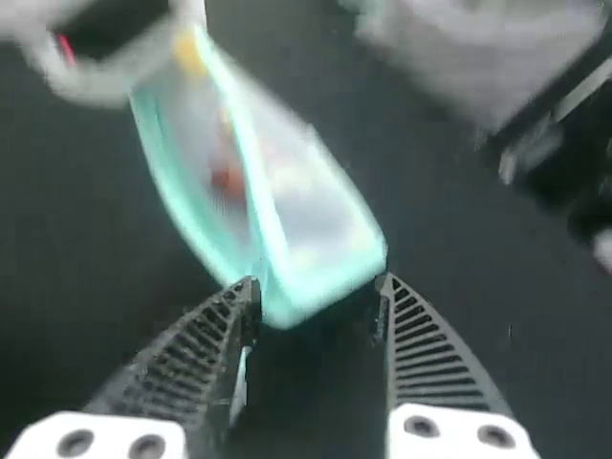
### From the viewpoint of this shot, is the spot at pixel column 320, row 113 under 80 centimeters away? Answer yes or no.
yes

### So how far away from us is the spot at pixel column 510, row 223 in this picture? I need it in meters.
Approximately 0.374 meters.

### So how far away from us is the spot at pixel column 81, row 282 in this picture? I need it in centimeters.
I'd estimate 23.7 centimeters.

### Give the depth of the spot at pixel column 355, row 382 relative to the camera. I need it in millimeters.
About 261 millimeters.

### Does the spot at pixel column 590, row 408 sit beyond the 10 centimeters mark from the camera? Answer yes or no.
yes

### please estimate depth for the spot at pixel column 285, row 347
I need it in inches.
Looks like 10.1 inches.

